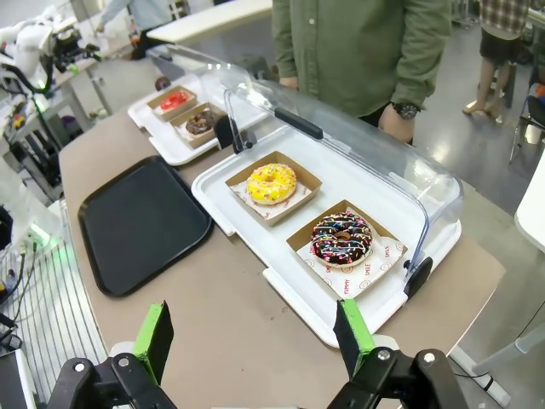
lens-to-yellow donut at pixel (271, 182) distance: 55.0 cm
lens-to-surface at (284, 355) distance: 41.0 cm
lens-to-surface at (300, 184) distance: 57.4 cm
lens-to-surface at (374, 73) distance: 62.1 cm
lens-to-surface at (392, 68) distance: 61.1 cm
